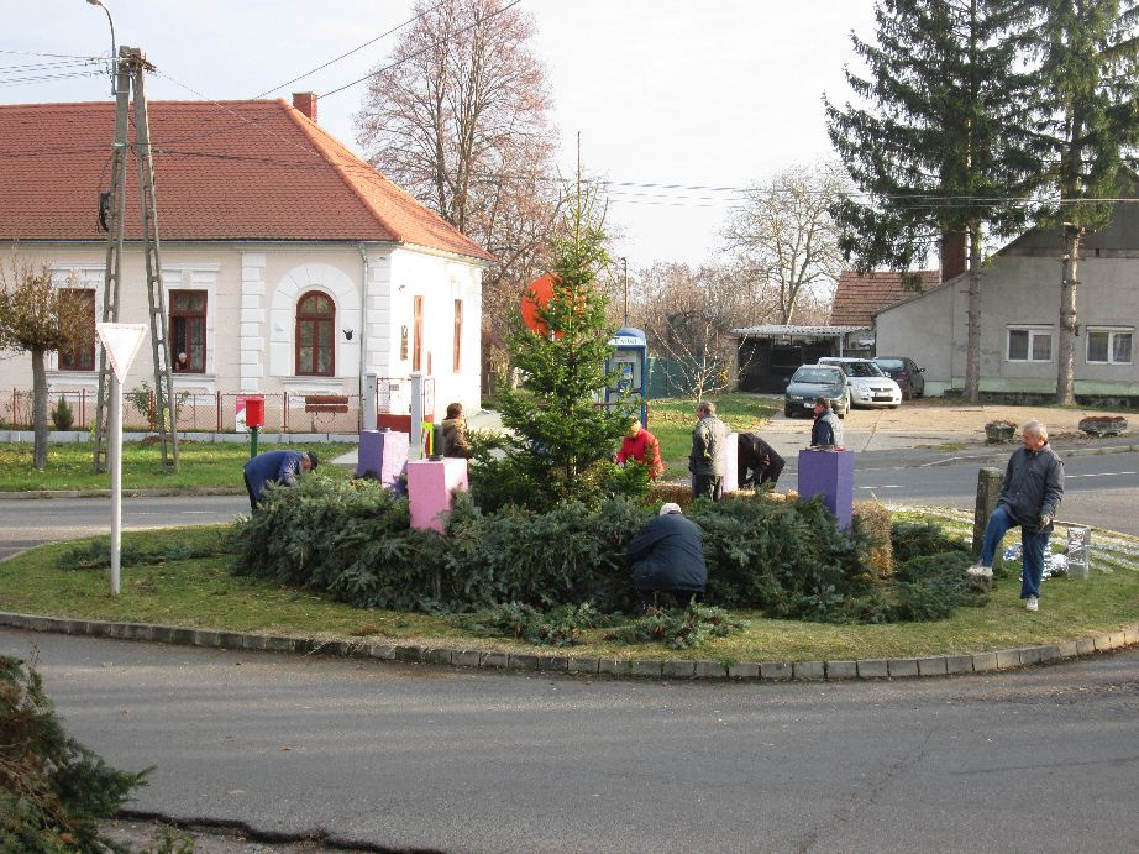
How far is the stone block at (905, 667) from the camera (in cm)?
980.5
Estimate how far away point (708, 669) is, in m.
9.711
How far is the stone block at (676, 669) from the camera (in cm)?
971.9
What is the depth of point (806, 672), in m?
9.695
